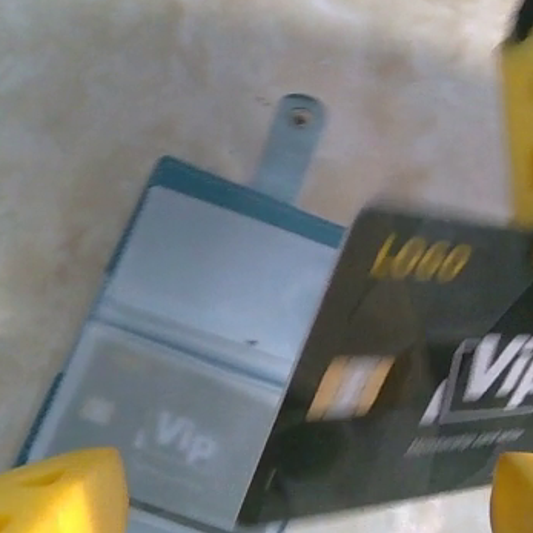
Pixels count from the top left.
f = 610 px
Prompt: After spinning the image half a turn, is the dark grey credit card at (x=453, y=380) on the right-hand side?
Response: no

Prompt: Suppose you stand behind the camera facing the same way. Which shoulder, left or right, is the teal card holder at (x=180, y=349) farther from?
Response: right

